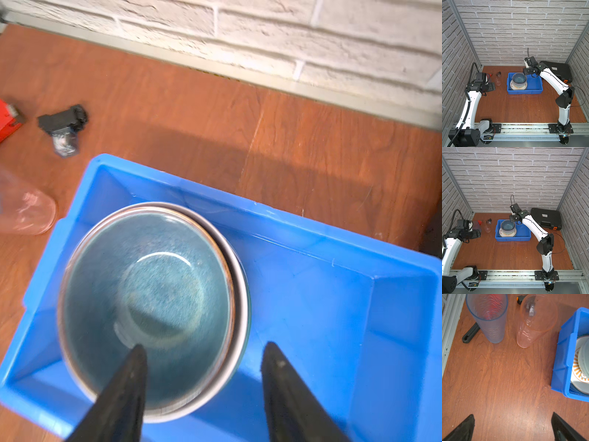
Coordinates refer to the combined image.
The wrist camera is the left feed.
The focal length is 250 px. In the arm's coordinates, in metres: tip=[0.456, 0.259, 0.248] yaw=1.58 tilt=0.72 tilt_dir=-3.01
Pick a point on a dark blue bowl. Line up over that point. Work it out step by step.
Dark blue bowl: pixel (147, 298)
Spot straight below the gripper: (216, 317)
Gap right in the picture ≈ -0.068 m
Gap up in the picture ≈ 0.012 m
Picture right, in the arm's axes = (cos(yaw), sin(yaw)) = (cos(1.58), sin(1.58)) = (-0.009, 1.000)
Picture up, in the arm's axes = (-sin(yaw), cos(yaw)) = (-1.000, -0.009)
Move = gap right × picture right + gap up × picture up = -0.068 × (-0.009, 1.000) + 0.012 × (-1.000, -0.009) = (-0.011, -0.068) m
Target = tip + move = (0.456, 0.259) + (-0.011, -0.068) = (0.445, 0.191) m
Distance to move = √((-0.011)² + (-0.068)²) = 0.069 m
Already lined up (within 0.02 m)? 0.069 ≥ 0.02, so no
